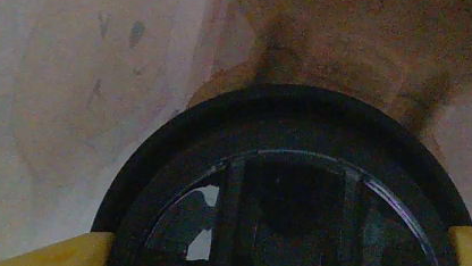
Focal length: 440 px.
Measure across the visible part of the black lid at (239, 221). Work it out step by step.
Actual size ≈ 7.6 cm
Opposite edges: (97, 221), (469, 221)
Size in the image = 469 - 97 = 372 px
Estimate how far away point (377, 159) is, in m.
0.085
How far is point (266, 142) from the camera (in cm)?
8.5
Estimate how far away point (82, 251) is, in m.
0.080
